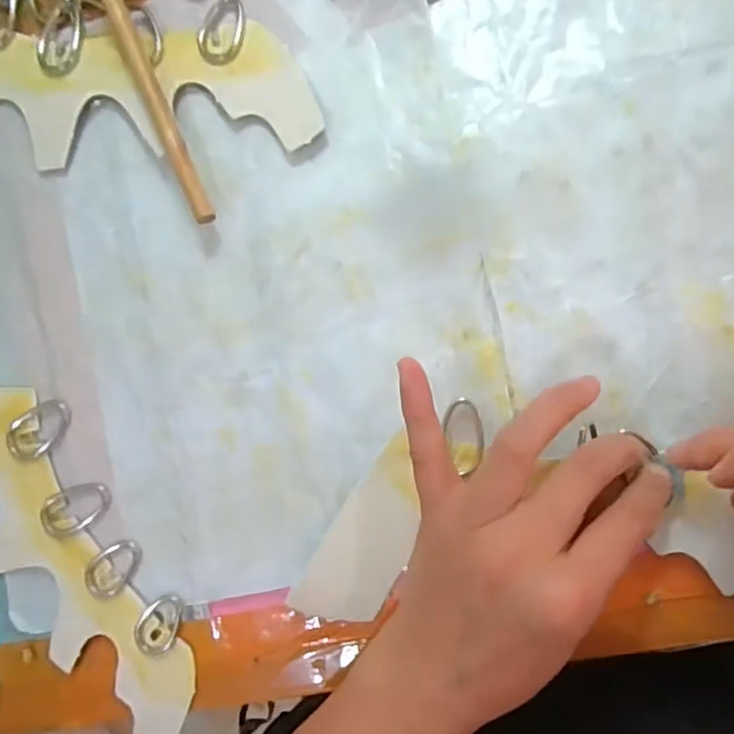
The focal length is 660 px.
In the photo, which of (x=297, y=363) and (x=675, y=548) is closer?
(x=675, y=548)

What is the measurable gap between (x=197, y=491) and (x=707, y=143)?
268 millimetres

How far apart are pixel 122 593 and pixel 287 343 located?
0.143 meters

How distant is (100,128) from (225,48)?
0.224 feet

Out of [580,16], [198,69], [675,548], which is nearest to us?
[675,548]

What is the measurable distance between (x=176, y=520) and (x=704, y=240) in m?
0.264

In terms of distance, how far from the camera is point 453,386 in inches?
11.20

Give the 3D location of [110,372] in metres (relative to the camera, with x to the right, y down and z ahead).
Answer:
(-0.119, 0.004, 0.329)

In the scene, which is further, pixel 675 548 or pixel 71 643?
pixel 71 643

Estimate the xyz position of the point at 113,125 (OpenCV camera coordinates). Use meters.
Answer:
(-0.112, -0.107, 0.327)

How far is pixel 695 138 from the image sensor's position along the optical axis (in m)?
0.267

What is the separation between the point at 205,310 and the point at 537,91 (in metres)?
0.174

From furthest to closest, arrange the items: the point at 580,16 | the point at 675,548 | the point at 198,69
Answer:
1. the point at 198,69
2. the point at 580,16
3. the point at 675,548

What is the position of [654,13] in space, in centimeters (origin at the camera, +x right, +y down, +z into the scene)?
(12.0, -14.5, 27.7)

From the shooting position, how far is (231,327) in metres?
0.312

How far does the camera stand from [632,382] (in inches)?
10.55

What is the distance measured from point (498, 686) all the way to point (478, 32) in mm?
263

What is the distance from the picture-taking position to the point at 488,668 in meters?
0.221

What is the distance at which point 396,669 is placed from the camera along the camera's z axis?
0.824ft

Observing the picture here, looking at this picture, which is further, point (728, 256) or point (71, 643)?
point (71, 643)

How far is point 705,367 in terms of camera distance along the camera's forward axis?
261 millimetres

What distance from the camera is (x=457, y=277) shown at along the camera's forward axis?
289 millimetres

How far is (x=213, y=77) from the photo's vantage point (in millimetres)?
314
